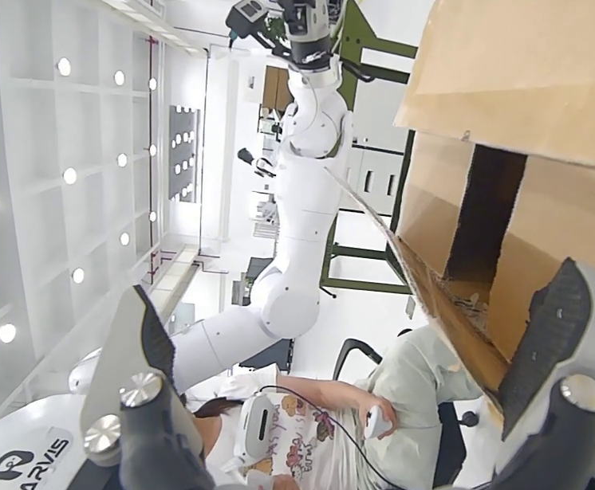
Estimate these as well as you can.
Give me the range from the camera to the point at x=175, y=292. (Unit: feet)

22.8

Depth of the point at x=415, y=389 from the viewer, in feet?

2.6

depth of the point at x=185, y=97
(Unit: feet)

23.5

